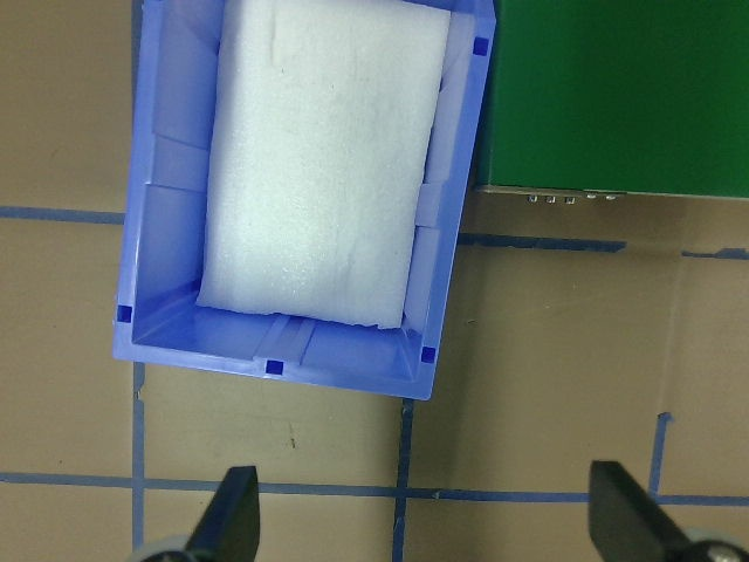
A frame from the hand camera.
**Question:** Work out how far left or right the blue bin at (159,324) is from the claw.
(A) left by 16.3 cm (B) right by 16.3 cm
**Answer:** A

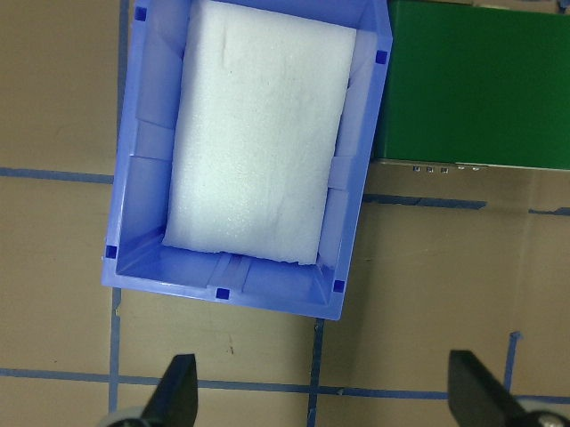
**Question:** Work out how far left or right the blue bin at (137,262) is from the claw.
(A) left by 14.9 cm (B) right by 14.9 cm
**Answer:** A

